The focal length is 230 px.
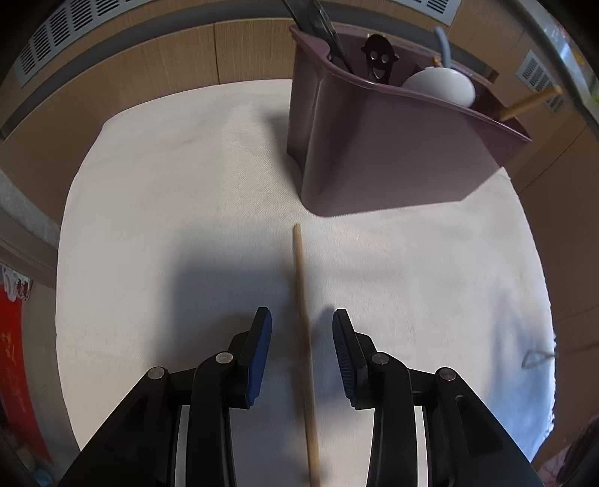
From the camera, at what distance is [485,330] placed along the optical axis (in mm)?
138

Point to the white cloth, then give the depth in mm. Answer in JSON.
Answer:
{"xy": [169, 225], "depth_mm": 141}

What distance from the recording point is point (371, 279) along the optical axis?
14.4 centimetres

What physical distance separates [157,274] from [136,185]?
3.33 inches

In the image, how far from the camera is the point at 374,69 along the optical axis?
0.107 metres

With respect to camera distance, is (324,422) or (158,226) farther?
(158,226)

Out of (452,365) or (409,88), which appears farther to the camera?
(452,365)

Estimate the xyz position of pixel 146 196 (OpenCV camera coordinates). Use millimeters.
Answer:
(-120, -45, 147)

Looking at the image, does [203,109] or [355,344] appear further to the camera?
[203,109]

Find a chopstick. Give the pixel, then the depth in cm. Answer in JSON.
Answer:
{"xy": [304, 337], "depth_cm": 12.6}

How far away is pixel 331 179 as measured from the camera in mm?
114

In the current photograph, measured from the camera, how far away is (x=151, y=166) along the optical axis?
6.19 inches

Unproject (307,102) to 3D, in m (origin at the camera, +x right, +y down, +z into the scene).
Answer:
(0.004, -0.079, 0.103)

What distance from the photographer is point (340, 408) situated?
0.368 ft

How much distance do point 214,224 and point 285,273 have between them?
58mm

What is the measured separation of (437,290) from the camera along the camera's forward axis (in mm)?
146

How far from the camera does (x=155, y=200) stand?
146mm

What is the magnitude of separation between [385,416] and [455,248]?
16.1 centimetres

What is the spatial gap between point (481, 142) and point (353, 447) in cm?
19.6

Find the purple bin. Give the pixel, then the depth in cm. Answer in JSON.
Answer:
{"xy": [374, 150], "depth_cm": 9.2}
